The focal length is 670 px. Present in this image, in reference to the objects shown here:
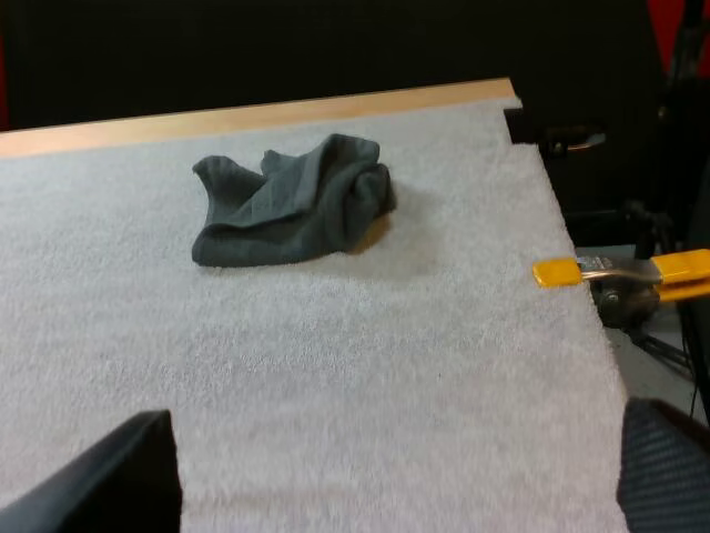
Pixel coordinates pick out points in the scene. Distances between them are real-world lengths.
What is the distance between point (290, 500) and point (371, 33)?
0.79 m

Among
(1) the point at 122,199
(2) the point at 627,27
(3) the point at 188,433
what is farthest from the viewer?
(2) the point at 627,27

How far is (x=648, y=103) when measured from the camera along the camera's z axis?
1007mm

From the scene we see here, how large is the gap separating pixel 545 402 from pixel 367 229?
20.6cm

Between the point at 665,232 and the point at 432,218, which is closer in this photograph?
the point at 432,218

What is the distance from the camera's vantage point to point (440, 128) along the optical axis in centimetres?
66.2

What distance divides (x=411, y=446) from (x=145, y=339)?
22.8 cm

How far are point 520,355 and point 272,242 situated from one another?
22.0 centimetres

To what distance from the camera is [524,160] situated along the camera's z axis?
61.4 cm

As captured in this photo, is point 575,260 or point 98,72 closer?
point 575,260

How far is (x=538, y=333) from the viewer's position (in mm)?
480

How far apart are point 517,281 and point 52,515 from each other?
46.8 cm

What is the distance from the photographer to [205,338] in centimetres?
51.2

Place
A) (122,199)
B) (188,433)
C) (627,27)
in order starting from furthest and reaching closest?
(627,27)
(122,199)
(188,433)

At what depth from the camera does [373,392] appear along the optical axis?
458 millimetres

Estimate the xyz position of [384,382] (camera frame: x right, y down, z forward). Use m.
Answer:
(0.015, 0.072, 0.463)

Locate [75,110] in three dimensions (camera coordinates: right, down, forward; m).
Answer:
(-0.474, -0.276, 1.125)

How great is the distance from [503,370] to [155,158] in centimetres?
41.3

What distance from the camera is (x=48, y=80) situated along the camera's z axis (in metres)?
1.11

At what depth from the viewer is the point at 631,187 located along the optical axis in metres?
1.07

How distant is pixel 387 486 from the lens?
0.41 meters

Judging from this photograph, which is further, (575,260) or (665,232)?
(665,232)

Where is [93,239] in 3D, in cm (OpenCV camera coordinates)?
(-24.2, -3.4, 61.1)
